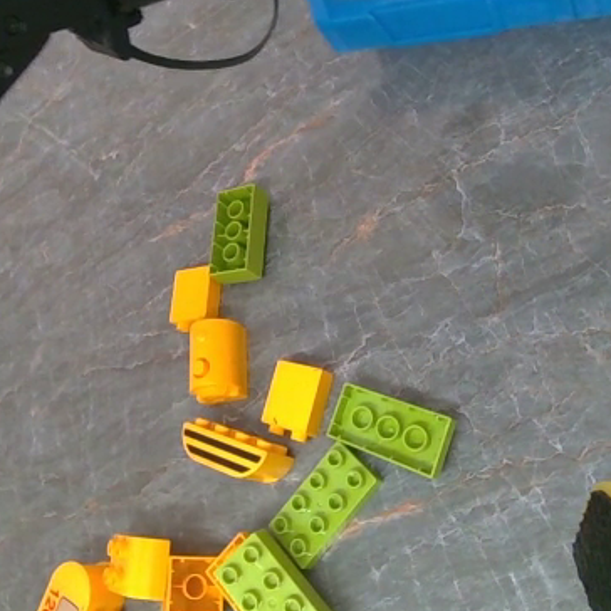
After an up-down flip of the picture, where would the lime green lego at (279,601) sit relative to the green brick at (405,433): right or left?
left
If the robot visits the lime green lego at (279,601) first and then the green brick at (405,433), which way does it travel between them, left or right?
right
